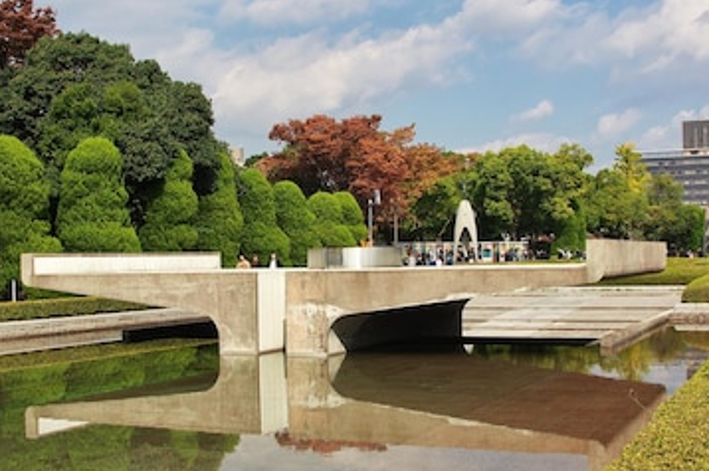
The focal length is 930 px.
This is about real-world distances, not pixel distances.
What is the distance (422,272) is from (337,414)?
20.3 feet

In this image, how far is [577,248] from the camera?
67.0 m

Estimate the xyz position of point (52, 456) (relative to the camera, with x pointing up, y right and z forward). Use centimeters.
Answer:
(-220, -300, 919)

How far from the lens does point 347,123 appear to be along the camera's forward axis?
56.0 meters

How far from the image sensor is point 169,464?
8.75 meters

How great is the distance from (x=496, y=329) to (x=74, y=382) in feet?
35.7

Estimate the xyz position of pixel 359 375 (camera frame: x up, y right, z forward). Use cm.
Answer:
(-233, 8, 1552)

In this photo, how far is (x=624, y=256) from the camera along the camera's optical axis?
18112mm

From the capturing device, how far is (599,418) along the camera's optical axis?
10731mm

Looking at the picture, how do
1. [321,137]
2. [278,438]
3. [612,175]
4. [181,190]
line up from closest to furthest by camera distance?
[278,438] < [181,190] < [321,137] < [612,175]

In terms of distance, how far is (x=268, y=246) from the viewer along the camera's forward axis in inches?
1557

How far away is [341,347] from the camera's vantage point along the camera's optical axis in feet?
62.0

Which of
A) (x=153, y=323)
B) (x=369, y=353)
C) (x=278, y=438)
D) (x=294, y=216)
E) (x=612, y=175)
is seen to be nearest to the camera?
(x=278, y=438)

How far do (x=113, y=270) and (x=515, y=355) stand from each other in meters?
9.29

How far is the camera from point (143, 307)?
28285 millimetres

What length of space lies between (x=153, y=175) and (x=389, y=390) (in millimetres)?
18816

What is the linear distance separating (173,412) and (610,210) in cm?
6717

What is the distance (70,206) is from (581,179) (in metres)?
44.6

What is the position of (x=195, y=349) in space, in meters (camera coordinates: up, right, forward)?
(-2.53, -3.54, 20.62)

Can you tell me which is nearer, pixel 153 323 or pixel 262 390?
pixel 262 390

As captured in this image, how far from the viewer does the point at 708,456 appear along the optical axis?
5530mm

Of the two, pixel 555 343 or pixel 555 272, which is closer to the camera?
pixel 555 272
